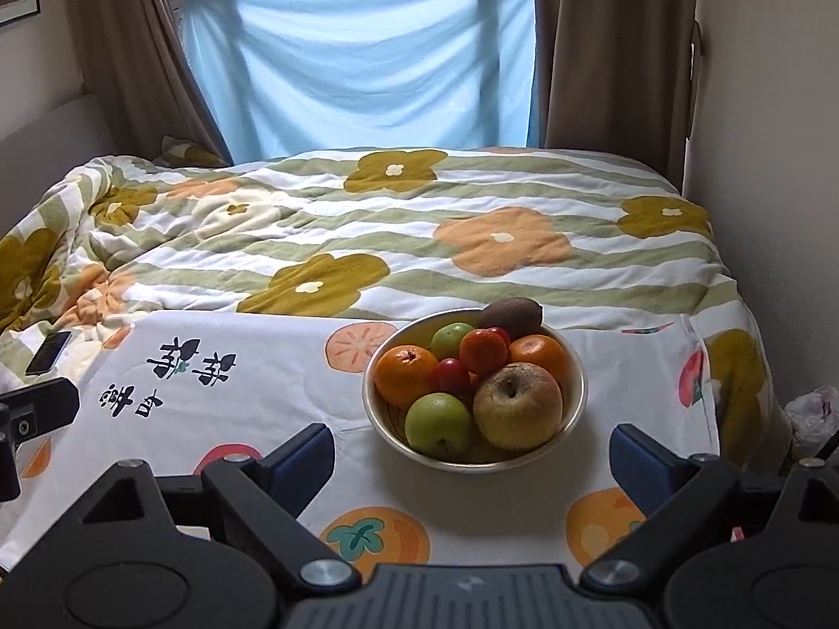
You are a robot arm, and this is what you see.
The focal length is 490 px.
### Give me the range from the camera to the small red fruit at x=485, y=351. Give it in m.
0.406

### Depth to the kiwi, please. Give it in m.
0.466

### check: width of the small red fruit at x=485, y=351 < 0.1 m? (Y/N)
Y

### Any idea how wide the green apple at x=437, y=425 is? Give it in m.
0.055

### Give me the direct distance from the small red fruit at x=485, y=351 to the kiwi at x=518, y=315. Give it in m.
0.075

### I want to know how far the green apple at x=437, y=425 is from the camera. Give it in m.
0.377

